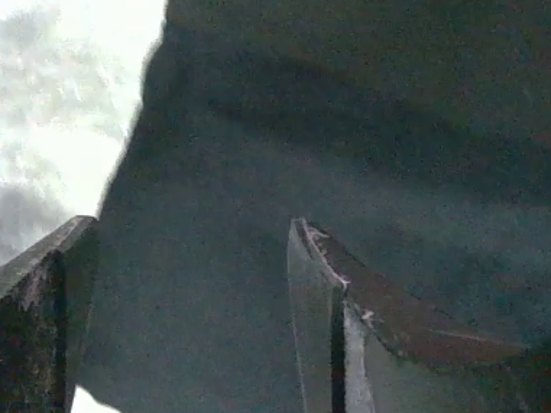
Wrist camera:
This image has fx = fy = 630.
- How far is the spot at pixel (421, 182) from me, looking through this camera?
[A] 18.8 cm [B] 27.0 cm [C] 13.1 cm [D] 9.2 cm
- [A] 18.8 cm
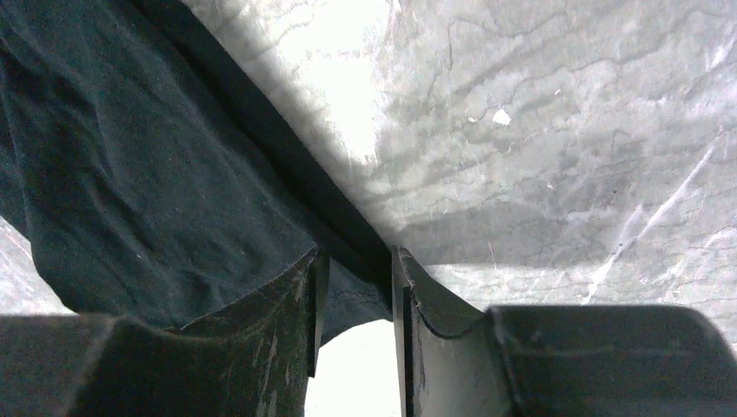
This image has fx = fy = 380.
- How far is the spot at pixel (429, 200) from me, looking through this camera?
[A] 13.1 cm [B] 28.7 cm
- [A] 13.1 cm
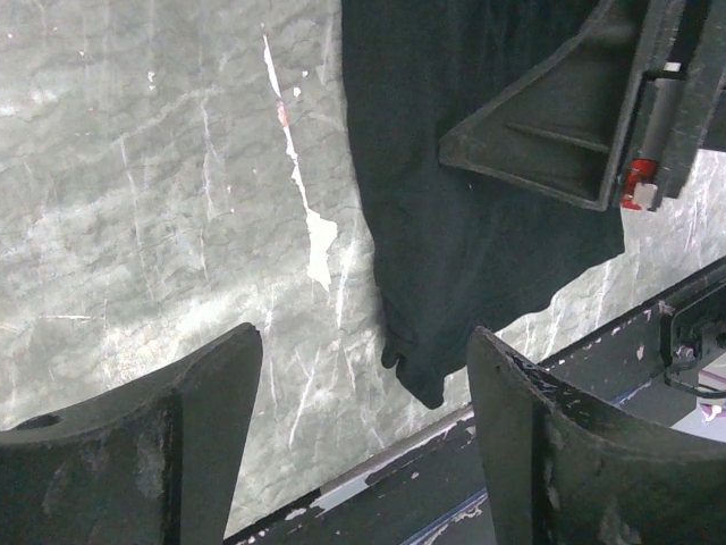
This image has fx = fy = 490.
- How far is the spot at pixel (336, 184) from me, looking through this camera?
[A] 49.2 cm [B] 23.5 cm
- [B] 23.5 cm
